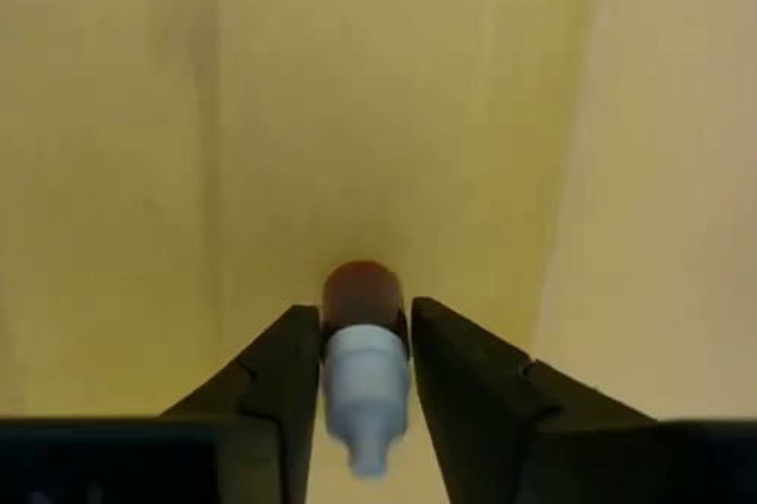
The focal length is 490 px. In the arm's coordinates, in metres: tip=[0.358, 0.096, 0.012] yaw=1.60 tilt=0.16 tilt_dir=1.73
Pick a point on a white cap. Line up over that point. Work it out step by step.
White cap: pixel (365, 364)
Going straight down, the gripper lands at: (366, 314)
Offset right in the picture ≈ -0.006 m
Offset up in the picture ≈ 0.002 m
Picture right, in the arm's axes = (cos(yaw), sin(yaw)) = (cos(1.60), sin(1.60)) = (-0.029, 1.000)
Picture up, in the arm's axes = (-sin(yaw), cos(yaw)) = (-1.000, -0.029)
Move = offset right · picture right + offset up · picture up = -0.006 · (-0.029, 1.000) + 0.002 · (-1.000, -0.029) = (-0.002, -0.006) m
New position = tip + move = (0.358, 0.096) + (-0.002, -0.006) = (0.356, 0.090) m
Length of the move = √((-0.002)² + (-0.006)²) = 0.006 m
Lined up to begin with (within 0.02 m)? 0.006 < 0.02, so yes
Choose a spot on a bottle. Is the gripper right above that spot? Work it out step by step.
Bottle: pixel (365, 319)
Going straight down, the gripper lands at: (366, 314)
Offset right in the picture ≈ -0.003 m
Offset up in the picture ≈ 0.005 m
Picture right, in the arm's axes = (cos(yaw), sin(yaw)) = (cos(1.60), sin(1.60)) = (-0.029, 1.000)
Picture up, in the arm's axes = (-sin(yaw), cos(yaw)) = (-1.000, -0.029)
Move = offset right · picture right + offset up · picture up = -0.003 · (-0.029, 1.000) + 0.005 · (-1.000, -0.029) = (-0.005, -0.003) m
New position = tip + move = (0.358, 0.096) + (-0.005, -0.003) = (0.353, 0.093) m
Length of the move = √((-0.005)² + (-0.003)²) = 0.006 m
Lined up (within 0.02 m)? 0.006 < 0.02, so yes
